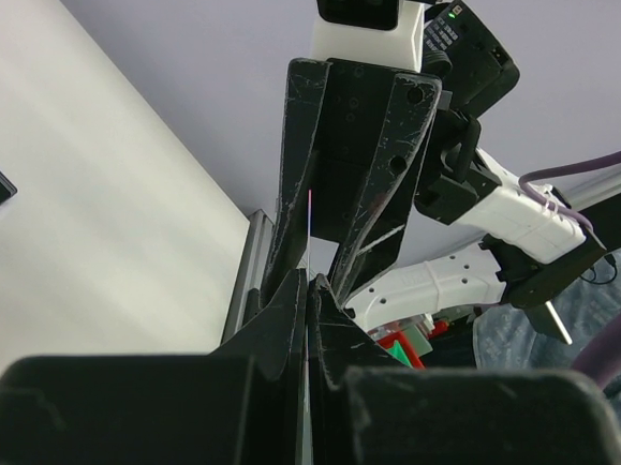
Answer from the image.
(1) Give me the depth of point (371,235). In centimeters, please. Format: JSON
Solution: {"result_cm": 21.1}
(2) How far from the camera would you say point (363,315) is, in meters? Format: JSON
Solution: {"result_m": 0.504}
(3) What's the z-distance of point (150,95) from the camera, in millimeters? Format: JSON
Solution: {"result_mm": 681}
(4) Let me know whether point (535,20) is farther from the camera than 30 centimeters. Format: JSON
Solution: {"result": true}
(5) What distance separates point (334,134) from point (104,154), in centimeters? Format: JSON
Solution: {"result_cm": 38.7}
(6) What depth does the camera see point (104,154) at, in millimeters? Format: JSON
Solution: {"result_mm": 498}
